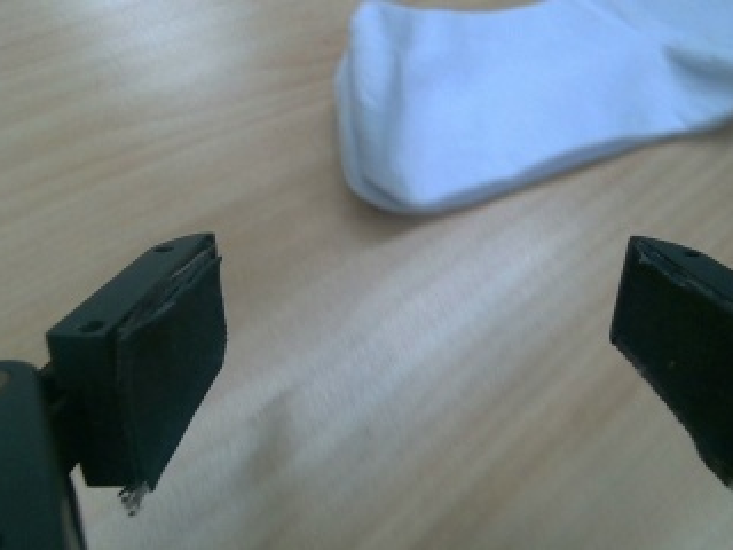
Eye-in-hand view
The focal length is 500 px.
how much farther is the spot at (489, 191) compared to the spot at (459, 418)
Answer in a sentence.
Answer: The depth of the spot at (489, 191) exceeds that of the spot at (459, 418) by 35 mm.
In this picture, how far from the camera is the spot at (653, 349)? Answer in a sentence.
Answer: The camera sees the spot at (653, 349) at a depth of 90 mm.
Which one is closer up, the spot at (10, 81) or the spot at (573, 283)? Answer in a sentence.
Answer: Of the spot at (10, 81) and the spot at (573, 283), nearest the camera position is the spot at (573, 283).
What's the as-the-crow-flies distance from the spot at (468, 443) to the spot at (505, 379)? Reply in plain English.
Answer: Straight-line distance, the spot at (468, 443) to the spot at (505, 379): 23 mm.
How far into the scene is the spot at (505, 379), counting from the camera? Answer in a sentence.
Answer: The distance from the camera to the spot at (505, 379) comes out to 147 mm.
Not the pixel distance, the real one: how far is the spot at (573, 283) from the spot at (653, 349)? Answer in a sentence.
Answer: A string stretched from the spot at (573, 283) to the spot at (653, 349) would measure 76 mm.
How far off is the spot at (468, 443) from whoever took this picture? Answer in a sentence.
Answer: The range from the camera to the spot at (468, 443) is 138 mm.
